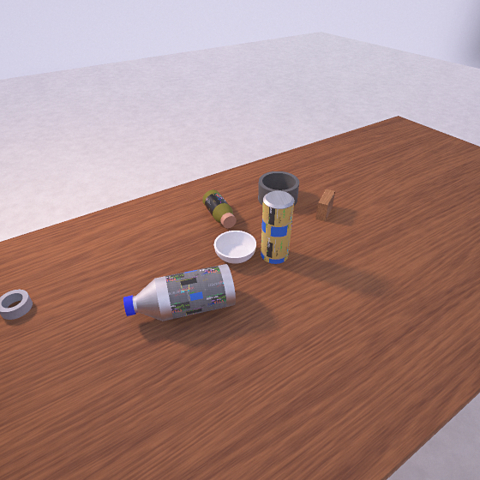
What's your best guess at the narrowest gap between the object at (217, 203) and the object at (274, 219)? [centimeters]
8.8 centimeters
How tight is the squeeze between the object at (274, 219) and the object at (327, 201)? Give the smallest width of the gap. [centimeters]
12.9 centimeters
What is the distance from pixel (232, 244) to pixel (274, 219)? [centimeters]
13.7 centimeters
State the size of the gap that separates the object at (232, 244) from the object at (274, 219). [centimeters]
0.9 centimeters
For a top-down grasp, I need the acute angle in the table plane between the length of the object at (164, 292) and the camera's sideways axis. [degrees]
16 deg
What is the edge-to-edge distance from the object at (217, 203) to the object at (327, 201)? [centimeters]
17.6 centimeters
